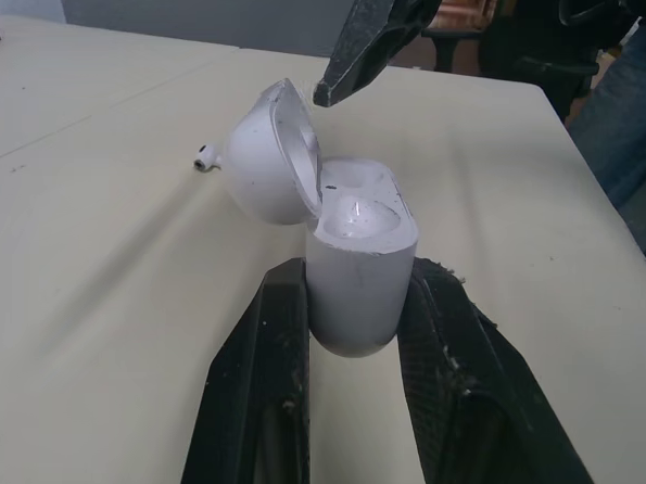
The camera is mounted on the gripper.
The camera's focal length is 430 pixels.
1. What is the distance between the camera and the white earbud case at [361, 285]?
Somewhere near 2.9 inches.
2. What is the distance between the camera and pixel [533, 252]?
Somewhere near 8.4 inches.
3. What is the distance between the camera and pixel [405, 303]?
Somewhere near 3.2 inches.
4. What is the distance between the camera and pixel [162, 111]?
Somewhere near 13.3 inches.
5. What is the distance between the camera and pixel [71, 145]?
Somewhere near 10.9 inches.
